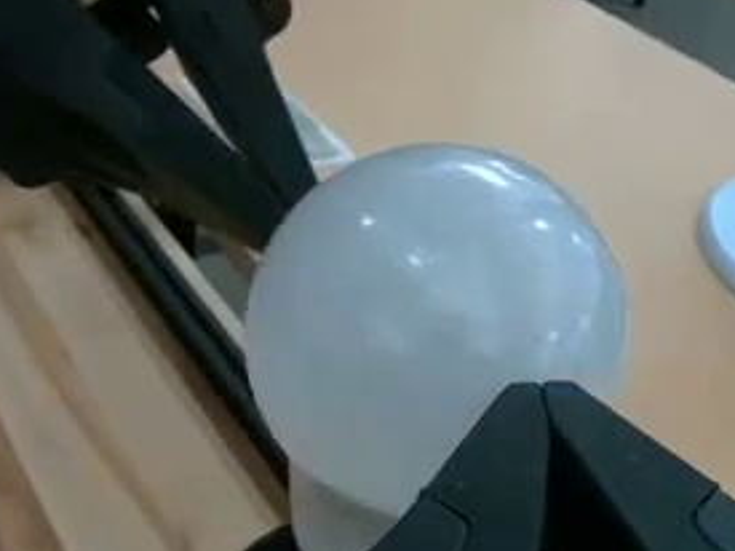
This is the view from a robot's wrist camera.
Need depth of the bulb at (428,306) from the camera. I need it in millimetres. Answer: Approximately 129 mm.
Need depth of pixel (378,477) from the camera. I need it in millimetres. Answer: Approximately 131 mm.
Need depth of pixel (428,78) from the camera. I need it in millimetres. Answer: Approximately 920 mm.
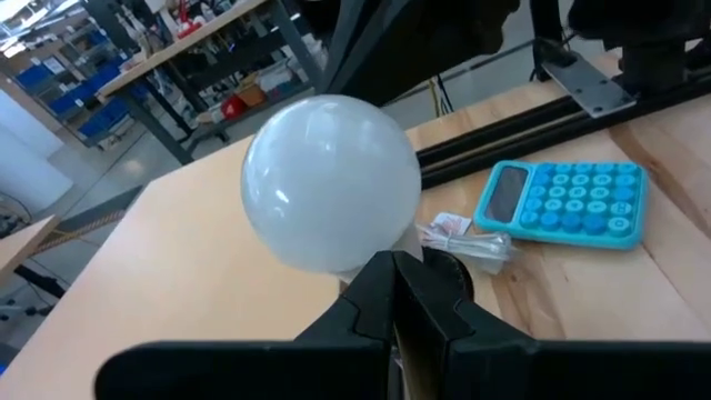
Need depth of pixel (38,111) from the camera. I need it in millimetres. Answer: Approximately 4721 mm.
Need depth of the bulb at (331,183) from the camera. I need it in millimetres. Answer: Approximately 108 mm.
Need depth of pixel (693,292) from the camera. I need it in millimetres. Answer: Approximately 282 mm.
